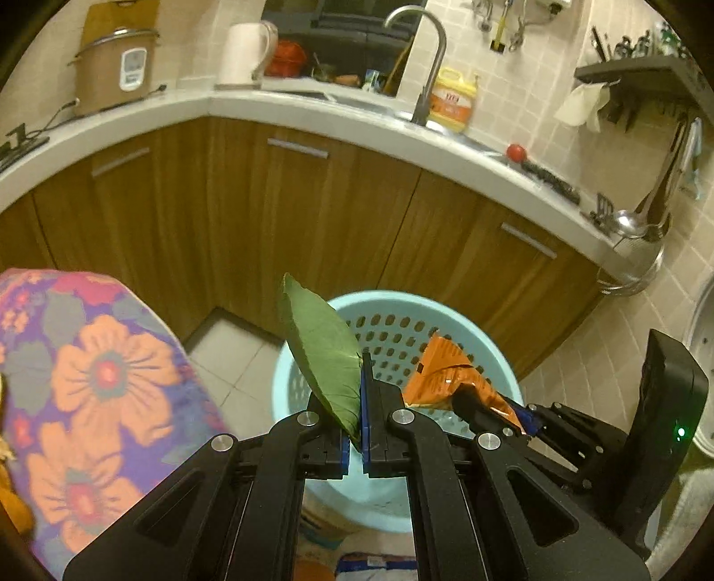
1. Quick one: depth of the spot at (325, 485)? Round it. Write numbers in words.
seven inches
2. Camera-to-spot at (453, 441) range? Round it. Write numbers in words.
three inches
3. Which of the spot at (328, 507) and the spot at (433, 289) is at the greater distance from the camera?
the spot at (433, 289)
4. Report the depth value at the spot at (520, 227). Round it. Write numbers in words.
eighteen inches
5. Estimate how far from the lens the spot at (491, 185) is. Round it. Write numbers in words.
sixteen inches
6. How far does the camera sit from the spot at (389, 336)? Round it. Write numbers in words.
fifteen inches
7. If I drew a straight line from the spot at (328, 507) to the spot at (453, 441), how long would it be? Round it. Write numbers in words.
six inches
